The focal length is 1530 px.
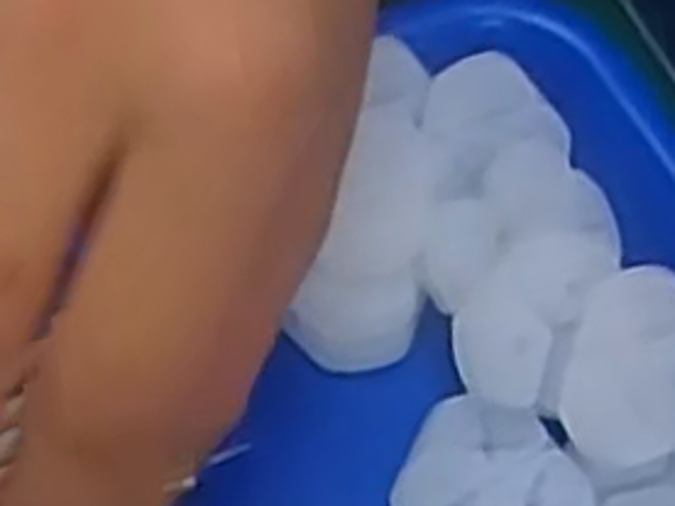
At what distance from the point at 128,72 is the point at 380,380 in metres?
0.127

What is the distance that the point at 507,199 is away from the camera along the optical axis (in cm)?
31.8

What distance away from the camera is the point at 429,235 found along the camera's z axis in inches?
12.05

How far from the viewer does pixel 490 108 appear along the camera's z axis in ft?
1.074

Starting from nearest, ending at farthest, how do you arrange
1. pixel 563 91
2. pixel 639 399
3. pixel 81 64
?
pixel 81 64 < pixel 639 399 < pixel 563 91

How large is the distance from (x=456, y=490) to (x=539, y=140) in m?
0.079

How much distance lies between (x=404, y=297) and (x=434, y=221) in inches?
0.66

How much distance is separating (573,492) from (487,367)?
0.029m

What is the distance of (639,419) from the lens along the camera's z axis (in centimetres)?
29.7

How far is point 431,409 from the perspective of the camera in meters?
0.307

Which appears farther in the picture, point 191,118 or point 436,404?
point 436,404

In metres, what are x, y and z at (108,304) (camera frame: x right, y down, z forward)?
(-0.030, 0.007, 0.200)

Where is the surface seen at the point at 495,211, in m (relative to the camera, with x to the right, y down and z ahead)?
(0.032, -0.008, 0.316)

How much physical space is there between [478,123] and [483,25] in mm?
27

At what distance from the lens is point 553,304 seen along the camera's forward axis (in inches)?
11.73

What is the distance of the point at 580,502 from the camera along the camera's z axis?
296 millimetres

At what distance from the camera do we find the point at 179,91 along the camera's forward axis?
7.89 inches

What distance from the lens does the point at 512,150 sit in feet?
1.064

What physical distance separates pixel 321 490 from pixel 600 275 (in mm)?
69

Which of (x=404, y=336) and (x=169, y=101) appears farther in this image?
(x=404, y=336)

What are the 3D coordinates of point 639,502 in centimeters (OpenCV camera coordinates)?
(5.8, 4.8, 29.9)

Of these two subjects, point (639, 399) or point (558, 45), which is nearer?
point (639, 399)

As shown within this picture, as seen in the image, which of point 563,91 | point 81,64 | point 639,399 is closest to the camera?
point 81,64
